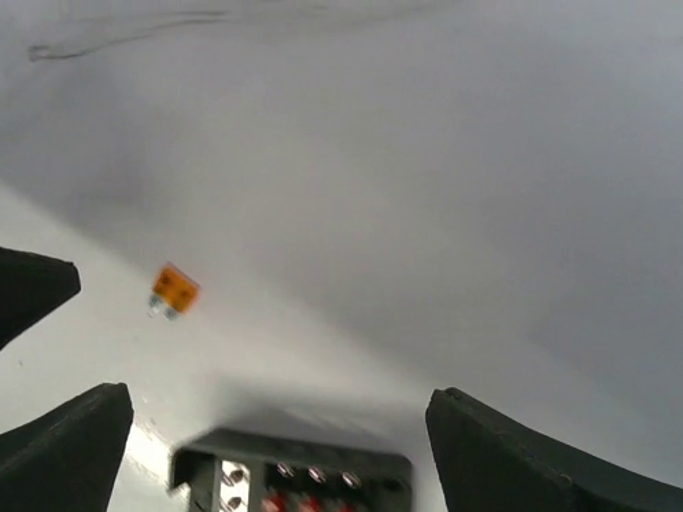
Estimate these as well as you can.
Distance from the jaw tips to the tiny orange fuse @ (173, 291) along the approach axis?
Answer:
About 79 mm
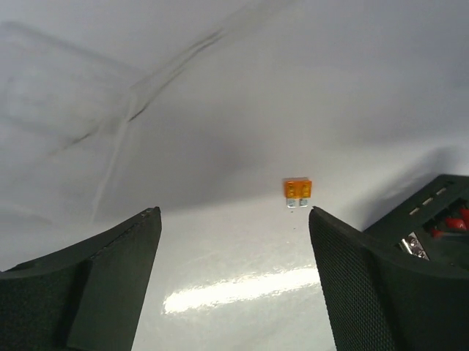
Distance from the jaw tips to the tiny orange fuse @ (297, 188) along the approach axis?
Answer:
About 40 mm
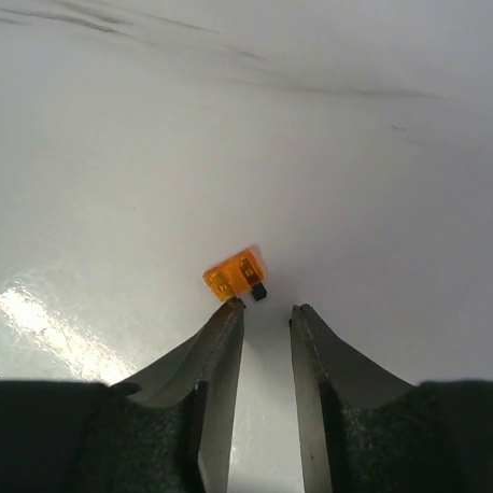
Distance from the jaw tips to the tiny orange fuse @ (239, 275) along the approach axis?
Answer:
About 10 mm
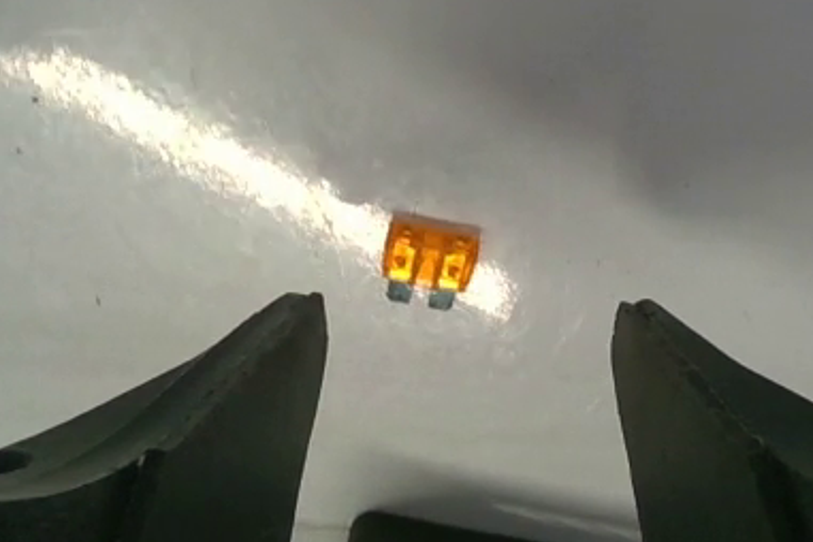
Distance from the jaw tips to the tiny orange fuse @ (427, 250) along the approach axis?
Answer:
About 21 mm
